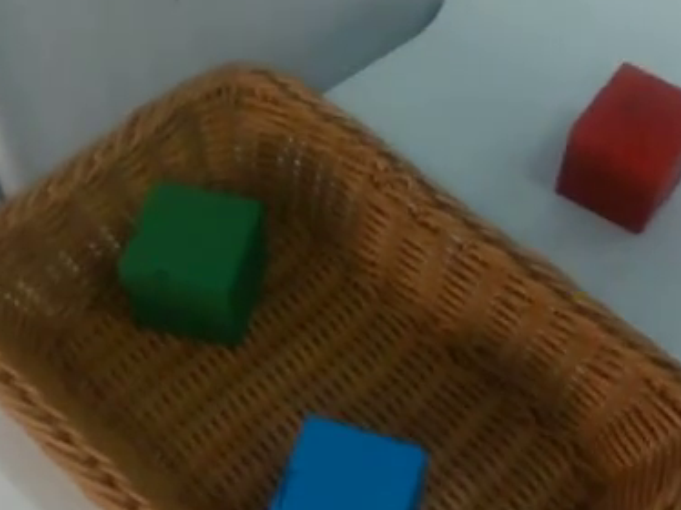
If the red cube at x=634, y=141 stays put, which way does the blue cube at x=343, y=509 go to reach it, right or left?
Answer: Right
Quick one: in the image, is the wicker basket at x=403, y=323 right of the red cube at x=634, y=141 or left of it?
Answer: Left
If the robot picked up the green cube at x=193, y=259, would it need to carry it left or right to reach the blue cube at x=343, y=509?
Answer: Right
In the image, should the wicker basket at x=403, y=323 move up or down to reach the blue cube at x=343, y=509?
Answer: Down
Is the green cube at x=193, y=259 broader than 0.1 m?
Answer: No
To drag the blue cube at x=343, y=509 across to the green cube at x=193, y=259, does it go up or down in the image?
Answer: Up
